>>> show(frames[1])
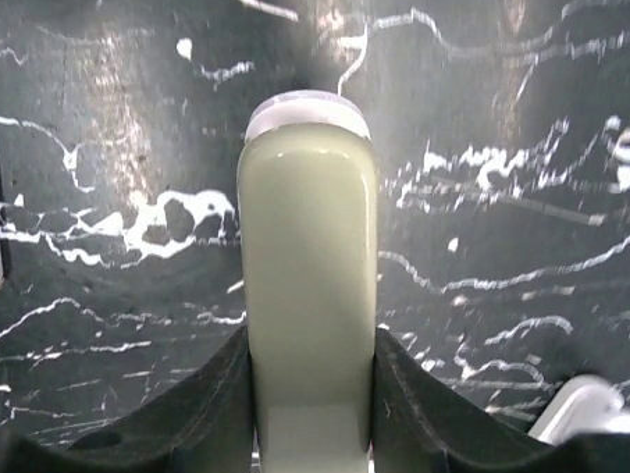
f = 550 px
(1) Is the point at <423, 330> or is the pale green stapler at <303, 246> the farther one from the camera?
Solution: the point at <423, 330>
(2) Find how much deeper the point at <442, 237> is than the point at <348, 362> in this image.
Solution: 4.1 inches
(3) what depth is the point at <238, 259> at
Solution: 8.6 inches
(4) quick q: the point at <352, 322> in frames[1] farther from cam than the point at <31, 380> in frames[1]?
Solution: nope
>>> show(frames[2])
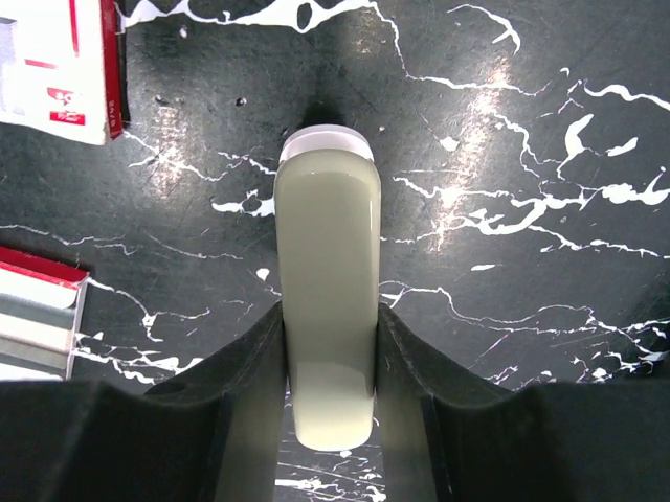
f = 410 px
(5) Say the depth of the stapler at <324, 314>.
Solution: 4.7 inches
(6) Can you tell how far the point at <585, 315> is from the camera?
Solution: 7.8 inches
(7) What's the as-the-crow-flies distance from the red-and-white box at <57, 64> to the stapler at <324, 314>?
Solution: 4.2 inches
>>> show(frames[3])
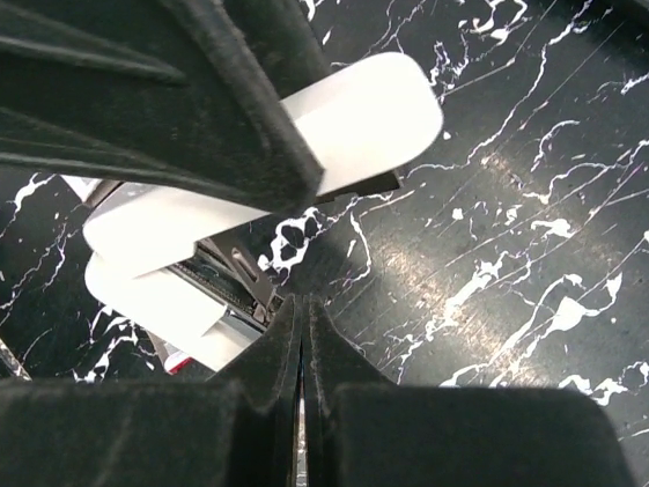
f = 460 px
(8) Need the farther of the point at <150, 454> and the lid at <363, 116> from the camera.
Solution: the lid at <363, 116>
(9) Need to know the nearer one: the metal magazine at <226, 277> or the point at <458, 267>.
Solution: the metal magazine at <226, 277>
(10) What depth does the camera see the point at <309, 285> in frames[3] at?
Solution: 10.6 inches
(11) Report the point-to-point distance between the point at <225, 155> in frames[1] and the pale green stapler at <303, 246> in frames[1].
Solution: 4.0 inches
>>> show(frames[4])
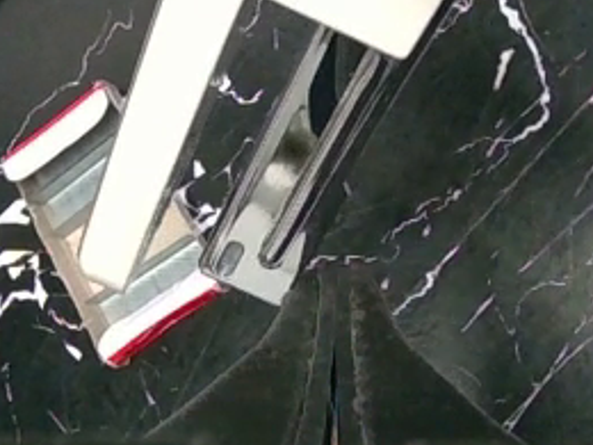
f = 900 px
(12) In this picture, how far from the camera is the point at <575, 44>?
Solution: 8.6 inches
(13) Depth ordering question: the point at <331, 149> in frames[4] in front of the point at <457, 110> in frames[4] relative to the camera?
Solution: yep
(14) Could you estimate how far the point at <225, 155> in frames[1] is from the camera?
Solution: 7.9 inches
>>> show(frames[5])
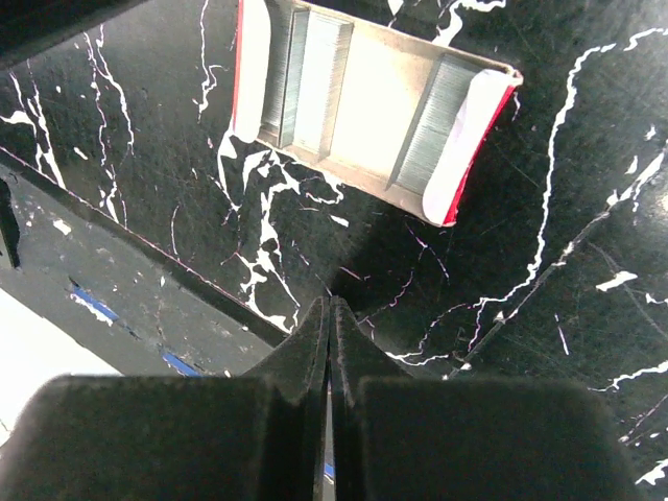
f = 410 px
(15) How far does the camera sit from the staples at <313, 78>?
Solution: 4.2 inches
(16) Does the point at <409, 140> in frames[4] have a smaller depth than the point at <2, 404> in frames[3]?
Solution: nope
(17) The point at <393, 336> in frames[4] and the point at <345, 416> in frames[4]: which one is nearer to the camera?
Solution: the point at <345, 416> in frames[4]
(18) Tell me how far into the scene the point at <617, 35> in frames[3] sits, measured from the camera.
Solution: 10.9 inches
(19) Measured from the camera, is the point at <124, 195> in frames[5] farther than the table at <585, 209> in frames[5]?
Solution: yep
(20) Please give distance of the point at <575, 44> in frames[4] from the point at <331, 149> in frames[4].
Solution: 4.7 inches
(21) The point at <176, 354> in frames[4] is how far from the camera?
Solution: 9.7 inches
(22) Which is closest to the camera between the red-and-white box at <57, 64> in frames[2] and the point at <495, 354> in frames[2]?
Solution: the red-and-white box at <57, 64> in frames[2]
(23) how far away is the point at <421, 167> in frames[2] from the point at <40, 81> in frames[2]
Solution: 4.9 inches
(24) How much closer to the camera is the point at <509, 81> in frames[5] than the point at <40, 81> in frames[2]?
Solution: 1.3 inches
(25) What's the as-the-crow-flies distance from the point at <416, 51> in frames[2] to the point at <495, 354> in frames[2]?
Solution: 5.9 inches
